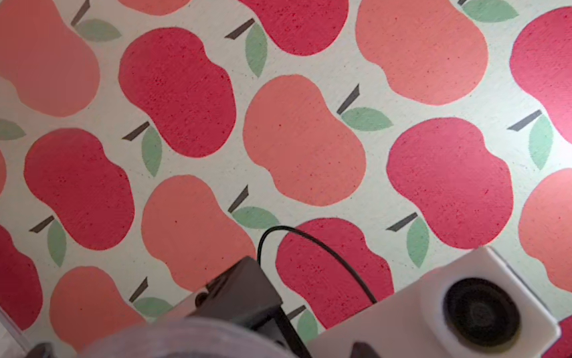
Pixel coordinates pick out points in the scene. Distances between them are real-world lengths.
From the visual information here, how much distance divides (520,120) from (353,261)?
0.941ft

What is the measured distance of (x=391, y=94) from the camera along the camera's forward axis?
0.64 meters

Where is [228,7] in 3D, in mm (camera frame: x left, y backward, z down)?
(80, -595, -222)

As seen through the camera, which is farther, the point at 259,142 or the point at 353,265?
the point at 353,265

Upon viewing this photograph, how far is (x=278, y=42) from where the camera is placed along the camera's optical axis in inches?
24.07

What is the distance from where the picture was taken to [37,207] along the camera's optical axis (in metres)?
0.64

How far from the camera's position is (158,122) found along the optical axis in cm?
62.3

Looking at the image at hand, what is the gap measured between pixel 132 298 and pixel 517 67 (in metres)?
0.62

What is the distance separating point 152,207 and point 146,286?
11.7cm

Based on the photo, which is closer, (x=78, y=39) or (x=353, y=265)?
(x=78, y=39)

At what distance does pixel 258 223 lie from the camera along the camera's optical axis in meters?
0.67

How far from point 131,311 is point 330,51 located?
1.527 ft

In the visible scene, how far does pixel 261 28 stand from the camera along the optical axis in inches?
23.82

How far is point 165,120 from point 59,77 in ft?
0.55

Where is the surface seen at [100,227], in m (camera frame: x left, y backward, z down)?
(0.280, -0.651, 0.068)

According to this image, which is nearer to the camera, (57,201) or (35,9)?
(35,9)

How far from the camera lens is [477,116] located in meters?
0.66

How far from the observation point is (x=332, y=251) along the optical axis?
67.2cm

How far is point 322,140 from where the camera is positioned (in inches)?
25.53

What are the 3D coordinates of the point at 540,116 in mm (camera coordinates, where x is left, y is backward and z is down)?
(-329, -665, -84)

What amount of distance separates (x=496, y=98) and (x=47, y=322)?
0.72 meters
